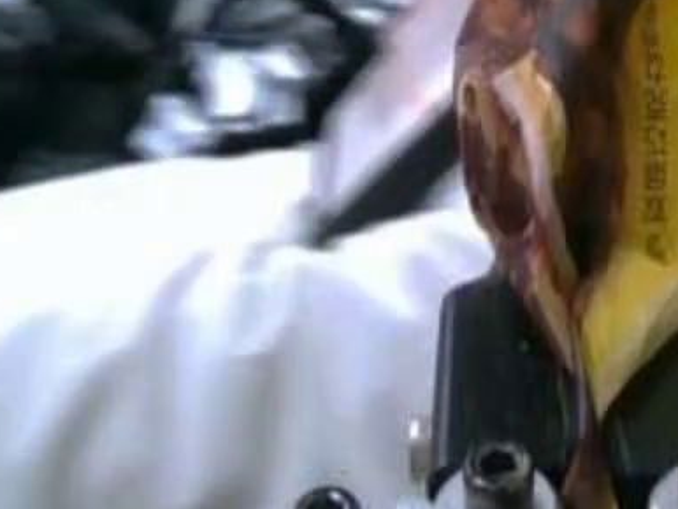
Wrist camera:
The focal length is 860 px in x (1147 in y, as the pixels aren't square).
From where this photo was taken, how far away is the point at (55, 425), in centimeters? 39.2 centimeters
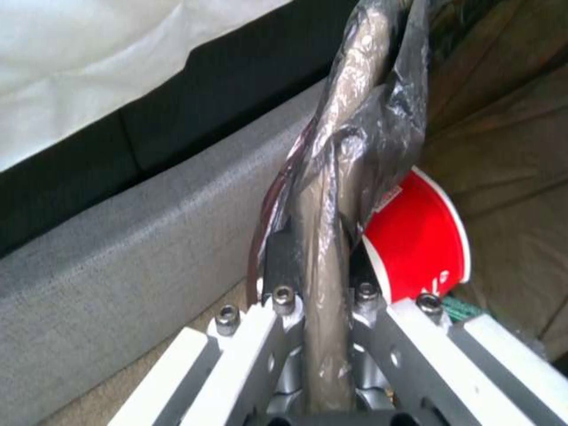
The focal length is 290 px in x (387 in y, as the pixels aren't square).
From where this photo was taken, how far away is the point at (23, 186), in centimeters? 23.3 centimeters
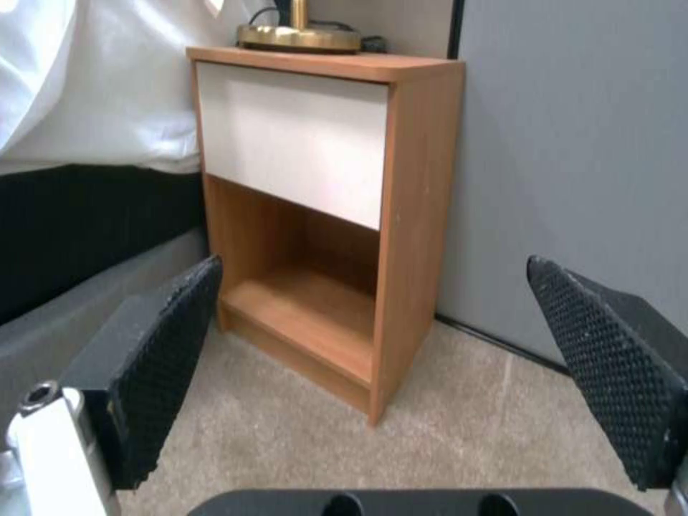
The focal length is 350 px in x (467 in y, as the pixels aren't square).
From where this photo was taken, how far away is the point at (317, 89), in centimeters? 47.3 centimeters
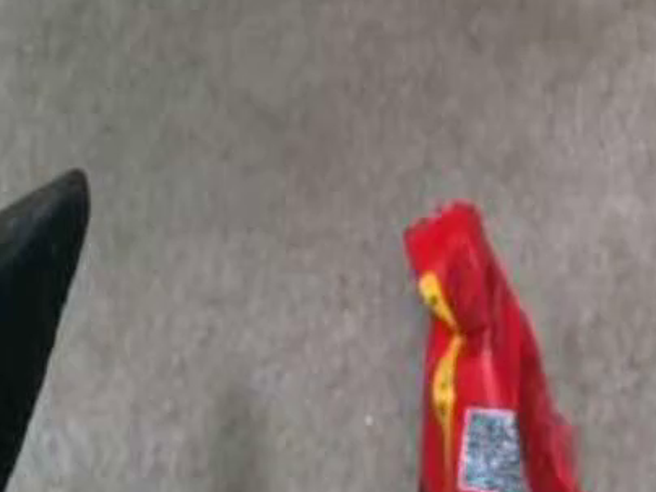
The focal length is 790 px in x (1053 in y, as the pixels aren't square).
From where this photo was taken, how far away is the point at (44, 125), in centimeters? 19.3 centimeters
